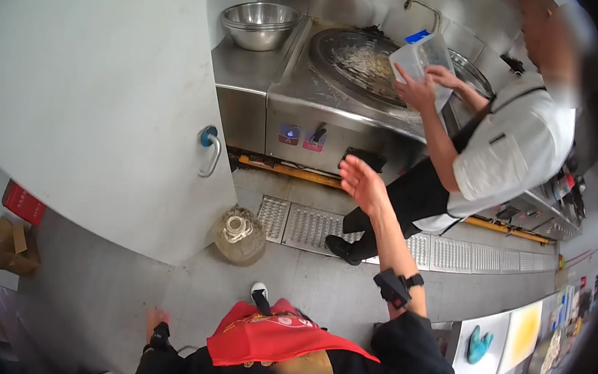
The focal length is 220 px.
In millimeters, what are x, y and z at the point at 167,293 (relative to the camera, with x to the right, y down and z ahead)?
(-908, 771, 1239)

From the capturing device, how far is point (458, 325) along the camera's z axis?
0.556 metres

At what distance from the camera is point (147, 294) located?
1199mm

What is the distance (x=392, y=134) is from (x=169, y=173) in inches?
36.85

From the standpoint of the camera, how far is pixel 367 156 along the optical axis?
3.666ft

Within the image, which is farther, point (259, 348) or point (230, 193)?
point (230, 193)

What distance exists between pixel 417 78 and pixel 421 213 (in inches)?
20.74

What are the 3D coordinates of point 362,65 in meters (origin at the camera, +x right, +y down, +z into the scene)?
(0.368, -0.675, 1.090)

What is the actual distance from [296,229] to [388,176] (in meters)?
0.697

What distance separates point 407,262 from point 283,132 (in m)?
0.890

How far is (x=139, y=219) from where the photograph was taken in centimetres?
61.1

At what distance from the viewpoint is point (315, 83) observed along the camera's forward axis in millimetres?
1036

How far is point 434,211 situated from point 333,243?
0.815m

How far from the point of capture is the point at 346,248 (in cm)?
143.4

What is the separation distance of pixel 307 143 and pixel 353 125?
0.268m

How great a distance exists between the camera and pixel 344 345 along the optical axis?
0.238 metres

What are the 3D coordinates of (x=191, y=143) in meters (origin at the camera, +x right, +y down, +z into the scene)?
(-0.293, -0.117, 0.549)

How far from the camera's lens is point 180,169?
608 millimetres

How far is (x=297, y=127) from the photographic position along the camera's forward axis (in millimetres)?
1043
